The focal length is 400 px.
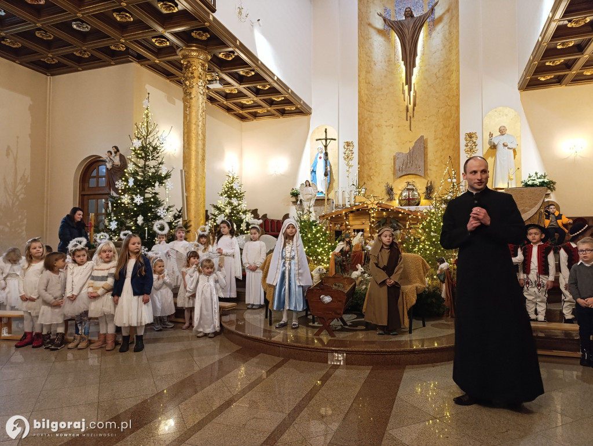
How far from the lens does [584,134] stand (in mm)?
13836

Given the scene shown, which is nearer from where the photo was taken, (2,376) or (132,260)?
(2,376)

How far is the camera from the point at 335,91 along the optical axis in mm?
16812

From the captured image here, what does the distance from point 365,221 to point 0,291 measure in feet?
27.0

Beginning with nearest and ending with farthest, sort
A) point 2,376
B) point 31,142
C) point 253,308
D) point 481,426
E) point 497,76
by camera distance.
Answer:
1. point 481,426
2. point 2,376
3. point 253,308
4. point 31,142
5. point 497,76

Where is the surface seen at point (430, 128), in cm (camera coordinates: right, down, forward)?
(570, -401, 1709)

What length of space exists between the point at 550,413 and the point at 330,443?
6.88 feet

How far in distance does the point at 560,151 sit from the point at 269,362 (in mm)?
13641

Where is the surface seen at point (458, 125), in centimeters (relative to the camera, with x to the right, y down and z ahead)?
(639, -385, 1583)

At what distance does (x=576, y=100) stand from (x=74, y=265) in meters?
16.2

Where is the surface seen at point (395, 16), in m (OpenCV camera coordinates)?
(4.42, -9.25, 18.00)

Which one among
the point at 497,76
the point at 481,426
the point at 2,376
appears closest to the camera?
the point at 481,426

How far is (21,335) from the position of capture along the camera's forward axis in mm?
6781

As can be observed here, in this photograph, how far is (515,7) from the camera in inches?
566

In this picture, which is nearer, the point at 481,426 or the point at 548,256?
the point at 481,426

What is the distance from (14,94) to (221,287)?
9.46 m

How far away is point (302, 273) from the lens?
6.45 m

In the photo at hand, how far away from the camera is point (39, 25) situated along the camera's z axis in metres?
9.66

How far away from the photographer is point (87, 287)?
587 centimetres

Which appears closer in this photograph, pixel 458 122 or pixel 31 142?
pixel 31 142

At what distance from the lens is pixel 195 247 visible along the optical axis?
836cm

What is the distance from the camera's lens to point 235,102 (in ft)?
51.9

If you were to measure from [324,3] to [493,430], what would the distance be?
1761cm
